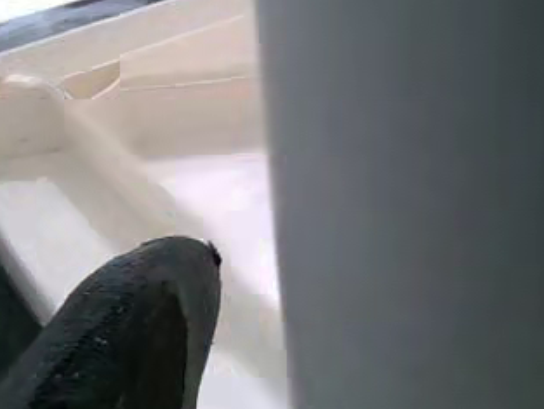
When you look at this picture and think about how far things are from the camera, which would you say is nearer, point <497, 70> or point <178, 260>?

Point <497, 70>.

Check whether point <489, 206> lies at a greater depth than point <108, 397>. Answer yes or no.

No.

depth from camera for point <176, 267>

8.7 cm.

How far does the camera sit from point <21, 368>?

7.0 cm.

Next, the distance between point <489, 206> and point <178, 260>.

5.8 cm.

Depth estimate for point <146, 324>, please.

7.6 cm.

